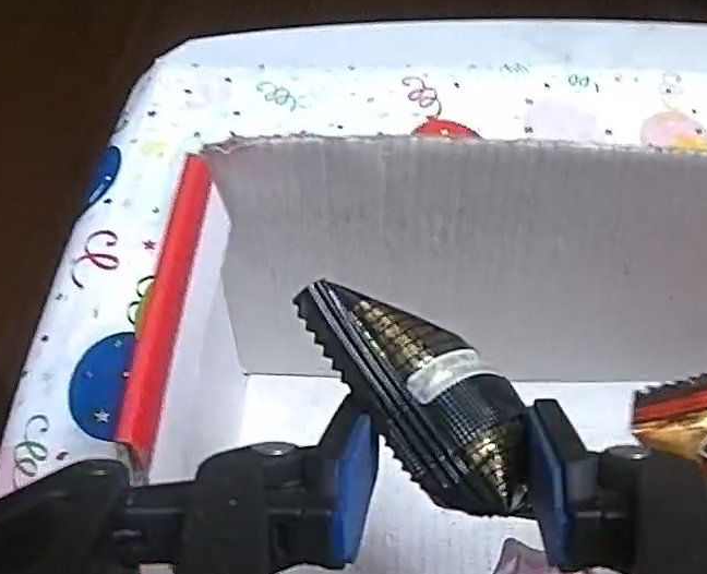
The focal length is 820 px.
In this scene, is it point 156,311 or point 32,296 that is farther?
point 32,296

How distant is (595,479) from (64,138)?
61.35 inches

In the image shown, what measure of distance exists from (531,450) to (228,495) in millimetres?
57

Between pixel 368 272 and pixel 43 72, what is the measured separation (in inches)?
64.26

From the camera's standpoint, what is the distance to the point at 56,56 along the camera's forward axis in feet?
5.574

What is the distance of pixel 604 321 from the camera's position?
0.269 metres

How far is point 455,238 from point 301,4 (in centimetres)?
167.6

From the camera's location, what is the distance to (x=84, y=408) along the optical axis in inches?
11.28

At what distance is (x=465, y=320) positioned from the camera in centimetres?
27.2

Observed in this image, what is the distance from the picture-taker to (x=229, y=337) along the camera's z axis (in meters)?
0.270

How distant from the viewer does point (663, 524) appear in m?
0.084

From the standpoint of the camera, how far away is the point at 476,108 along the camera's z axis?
400 millimetres

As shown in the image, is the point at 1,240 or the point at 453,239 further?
the point at 1,240

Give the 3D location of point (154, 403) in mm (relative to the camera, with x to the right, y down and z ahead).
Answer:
(-44, 26, 177)

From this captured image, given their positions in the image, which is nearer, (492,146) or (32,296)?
(492,146)

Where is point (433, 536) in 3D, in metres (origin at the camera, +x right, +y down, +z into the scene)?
(0.025, 0.082, 0.259)

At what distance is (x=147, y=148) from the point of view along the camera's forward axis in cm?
38.1

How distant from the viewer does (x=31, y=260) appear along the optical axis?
130.7 cm

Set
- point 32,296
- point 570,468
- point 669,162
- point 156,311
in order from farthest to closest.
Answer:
1. point 32,296
2. point 669,162
3. point 156,311
4. point 570,468

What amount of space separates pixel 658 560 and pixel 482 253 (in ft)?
0.585

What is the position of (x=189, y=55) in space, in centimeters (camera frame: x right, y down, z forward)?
(-9.4, -12.7, 43.6)

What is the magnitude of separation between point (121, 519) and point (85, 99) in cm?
163.6

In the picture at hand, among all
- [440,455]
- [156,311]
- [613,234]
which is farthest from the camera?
[613,234]
